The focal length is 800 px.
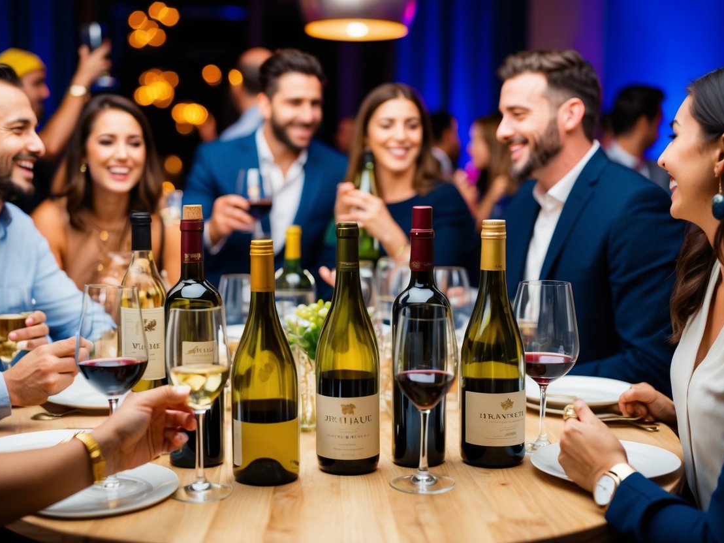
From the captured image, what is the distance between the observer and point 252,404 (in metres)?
1.28

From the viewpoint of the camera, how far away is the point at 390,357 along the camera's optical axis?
5.46 ft

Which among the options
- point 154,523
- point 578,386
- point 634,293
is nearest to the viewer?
point 154,523

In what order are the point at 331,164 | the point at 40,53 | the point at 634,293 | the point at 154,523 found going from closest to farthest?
the point at 154,523, the point at 634,293, the point at 331,164, the point at 40,53

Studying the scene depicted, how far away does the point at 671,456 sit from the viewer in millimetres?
1381

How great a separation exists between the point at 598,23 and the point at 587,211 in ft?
17.2

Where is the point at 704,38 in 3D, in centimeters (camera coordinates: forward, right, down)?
(608, 260, -177)

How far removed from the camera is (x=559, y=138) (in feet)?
8.75

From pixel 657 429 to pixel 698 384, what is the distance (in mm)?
234

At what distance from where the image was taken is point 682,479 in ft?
4.38

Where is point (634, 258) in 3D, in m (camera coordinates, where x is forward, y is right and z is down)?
(2.25, 0.77, -0.04)

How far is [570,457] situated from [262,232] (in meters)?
2.41

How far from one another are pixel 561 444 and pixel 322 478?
39 centimetres

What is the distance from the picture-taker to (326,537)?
1072 mm

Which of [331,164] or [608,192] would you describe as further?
[331,164]

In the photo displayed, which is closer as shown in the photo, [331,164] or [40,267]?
[40,267]

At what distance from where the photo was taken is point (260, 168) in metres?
3.77

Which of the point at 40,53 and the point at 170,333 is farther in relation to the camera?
the point at 40,53

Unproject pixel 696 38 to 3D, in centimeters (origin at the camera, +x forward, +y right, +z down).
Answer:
(616, 258, -179)

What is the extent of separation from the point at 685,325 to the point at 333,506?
826mm

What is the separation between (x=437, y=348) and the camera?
1154 mm

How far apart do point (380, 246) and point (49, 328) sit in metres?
1.47

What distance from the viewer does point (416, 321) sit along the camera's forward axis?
115 cm
